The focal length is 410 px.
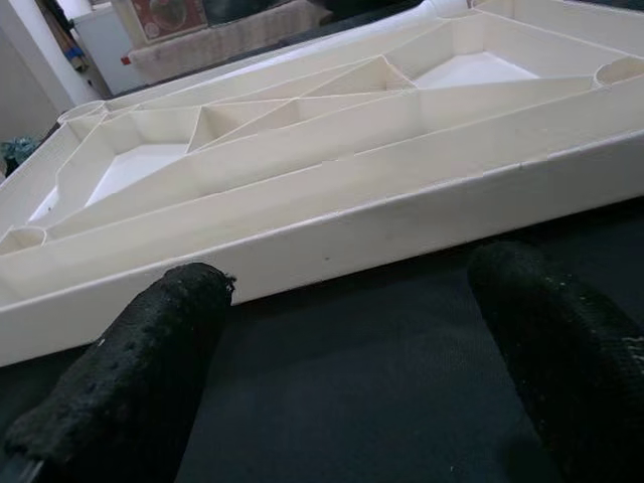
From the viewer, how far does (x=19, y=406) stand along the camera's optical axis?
6.15 inches

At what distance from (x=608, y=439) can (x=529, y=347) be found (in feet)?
0.063

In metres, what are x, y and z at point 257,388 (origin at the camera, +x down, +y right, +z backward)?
(0.051, -0.025, -0.146)

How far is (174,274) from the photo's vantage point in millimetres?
88

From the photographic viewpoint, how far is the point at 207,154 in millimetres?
239

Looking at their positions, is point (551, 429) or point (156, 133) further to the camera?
point (156, 133)

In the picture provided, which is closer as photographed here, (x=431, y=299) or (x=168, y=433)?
(x=168, y=433)

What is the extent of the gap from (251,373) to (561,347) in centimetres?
11.1

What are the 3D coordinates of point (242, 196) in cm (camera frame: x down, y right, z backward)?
(-2.0, -3.7, -17.5)

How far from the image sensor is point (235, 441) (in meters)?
0.133

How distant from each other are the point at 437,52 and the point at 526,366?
30.7 centimetres

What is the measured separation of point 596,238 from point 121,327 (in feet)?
0.542

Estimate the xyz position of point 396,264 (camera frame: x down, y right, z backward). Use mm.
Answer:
(9, 29, -175)

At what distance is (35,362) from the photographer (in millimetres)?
172

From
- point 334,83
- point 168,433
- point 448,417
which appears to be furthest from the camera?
point 334,83

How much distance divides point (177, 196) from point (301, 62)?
0.190m

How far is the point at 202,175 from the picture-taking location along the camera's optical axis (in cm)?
23.8

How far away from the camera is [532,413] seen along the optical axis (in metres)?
0.080

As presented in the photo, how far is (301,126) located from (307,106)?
0.136ft

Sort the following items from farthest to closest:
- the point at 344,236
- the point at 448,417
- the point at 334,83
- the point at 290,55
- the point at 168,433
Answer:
the point at 290,55
the point at 334,83
the point at 344,236
the point at 448,417
the point at 168,433

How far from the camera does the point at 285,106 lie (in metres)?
0.275

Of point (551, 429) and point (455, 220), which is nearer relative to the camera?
point (551, 429)

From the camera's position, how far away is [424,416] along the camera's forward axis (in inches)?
4.86
